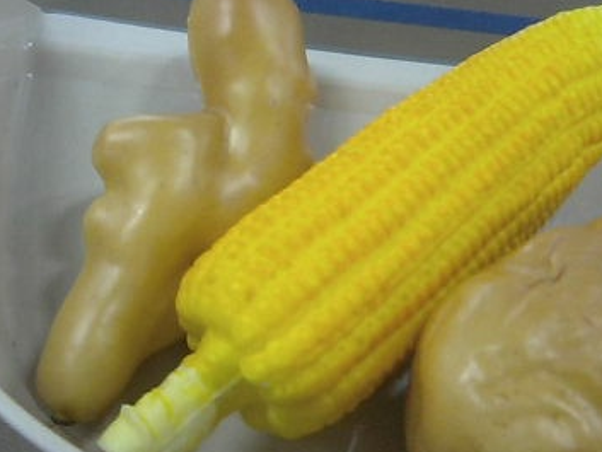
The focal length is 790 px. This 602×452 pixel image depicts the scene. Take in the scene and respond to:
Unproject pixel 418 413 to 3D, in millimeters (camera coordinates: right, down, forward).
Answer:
(24, 38, 168)

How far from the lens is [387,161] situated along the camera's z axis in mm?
185

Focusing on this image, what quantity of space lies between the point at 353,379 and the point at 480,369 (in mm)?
28

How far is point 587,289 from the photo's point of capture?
0.169 m

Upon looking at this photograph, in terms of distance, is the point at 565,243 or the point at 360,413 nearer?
the point at 565,243

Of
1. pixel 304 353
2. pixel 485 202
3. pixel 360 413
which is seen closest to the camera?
pixel 304 353

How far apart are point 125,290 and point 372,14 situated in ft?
0.473

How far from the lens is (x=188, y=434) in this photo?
0.561 feet

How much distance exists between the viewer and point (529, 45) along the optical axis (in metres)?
0.210

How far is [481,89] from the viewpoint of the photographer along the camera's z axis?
198mm

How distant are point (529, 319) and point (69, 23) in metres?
0.173

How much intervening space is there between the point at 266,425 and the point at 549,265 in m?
0.071

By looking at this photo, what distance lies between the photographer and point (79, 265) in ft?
0.712

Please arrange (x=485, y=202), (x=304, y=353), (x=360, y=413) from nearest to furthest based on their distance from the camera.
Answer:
(x=304, y=353)
(x=485, y=202)
(x=360, y=413)

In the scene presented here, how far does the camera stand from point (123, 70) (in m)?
0.248

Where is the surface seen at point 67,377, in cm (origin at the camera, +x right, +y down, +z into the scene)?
(-5.5, 3.5, 18.6)

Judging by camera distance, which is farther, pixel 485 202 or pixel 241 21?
pixel 241 21

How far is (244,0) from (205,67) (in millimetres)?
22

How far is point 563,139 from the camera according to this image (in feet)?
0.655

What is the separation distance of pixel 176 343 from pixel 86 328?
0.089ft

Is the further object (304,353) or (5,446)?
(5,446)

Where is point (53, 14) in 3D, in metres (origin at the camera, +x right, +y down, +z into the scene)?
(-0.081, -0.069, 0.253)

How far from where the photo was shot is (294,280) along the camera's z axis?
168mm
